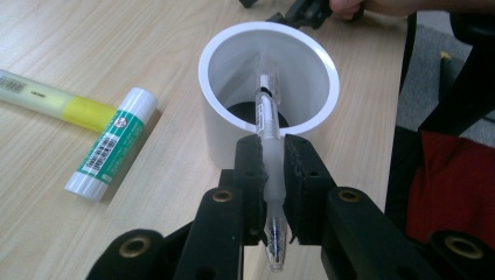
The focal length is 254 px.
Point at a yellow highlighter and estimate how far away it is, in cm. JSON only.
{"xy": [52, 102], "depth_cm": 21.2}
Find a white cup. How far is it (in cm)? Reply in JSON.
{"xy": [216, 127], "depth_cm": 15.7}
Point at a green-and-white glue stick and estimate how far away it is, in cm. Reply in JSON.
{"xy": [110, 142], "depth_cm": 19.4}
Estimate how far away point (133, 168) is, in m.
0.213
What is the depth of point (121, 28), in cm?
27.5
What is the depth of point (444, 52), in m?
1.322
